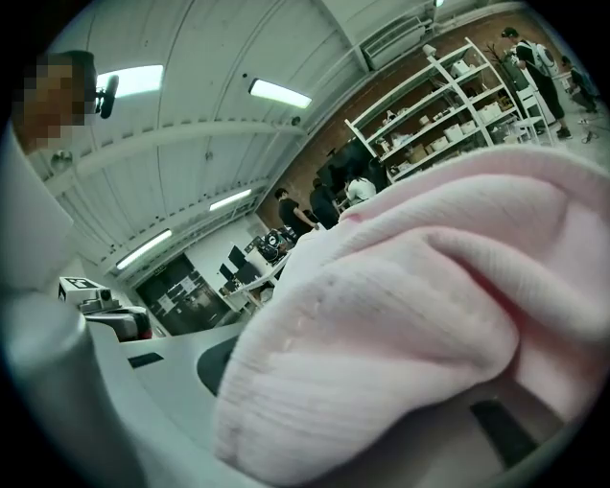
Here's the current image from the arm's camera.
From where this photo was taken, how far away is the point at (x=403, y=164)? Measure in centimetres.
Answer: 267.8 centimetres
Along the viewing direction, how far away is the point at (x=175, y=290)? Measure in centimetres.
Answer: 422.4 centimetres
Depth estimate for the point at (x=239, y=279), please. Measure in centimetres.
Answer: 247.8 centimetres
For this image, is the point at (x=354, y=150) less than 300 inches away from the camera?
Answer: yes
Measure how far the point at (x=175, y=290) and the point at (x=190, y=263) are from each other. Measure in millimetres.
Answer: 1189 millimetres
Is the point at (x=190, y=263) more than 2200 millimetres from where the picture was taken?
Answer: yes
